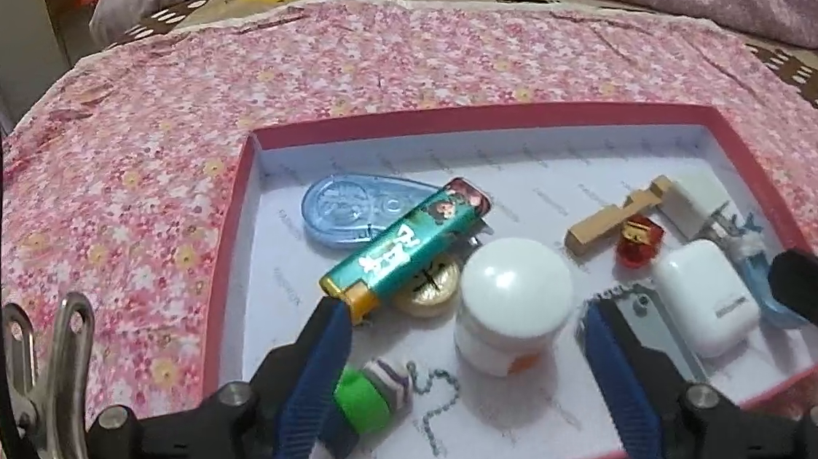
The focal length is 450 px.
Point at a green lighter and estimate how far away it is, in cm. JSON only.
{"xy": [404, 251], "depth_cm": 17.2}
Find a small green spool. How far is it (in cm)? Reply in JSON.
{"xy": [368, 396], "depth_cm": 14.2}
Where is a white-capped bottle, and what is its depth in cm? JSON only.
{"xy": [513, 305], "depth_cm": 14.4}
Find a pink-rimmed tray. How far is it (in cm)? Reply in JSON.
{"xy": [251, 196], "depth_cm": 20.8}
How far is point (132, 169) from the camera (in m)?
0.23
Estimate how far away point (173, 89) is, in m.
0.32
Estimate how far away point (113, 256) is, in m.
0.18
